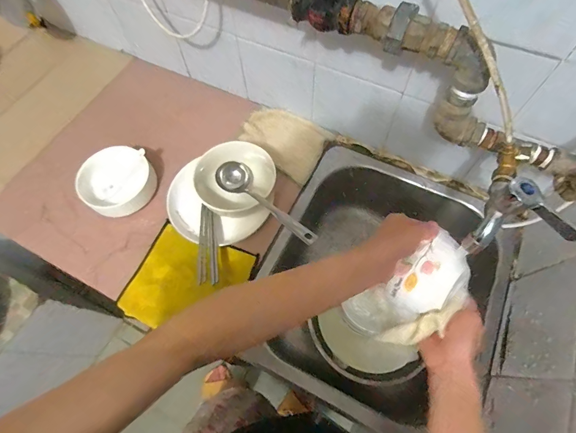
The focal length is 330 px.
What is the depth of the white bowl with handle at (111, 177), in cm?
58.4
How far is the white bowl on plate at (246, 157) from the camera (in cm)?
55.2
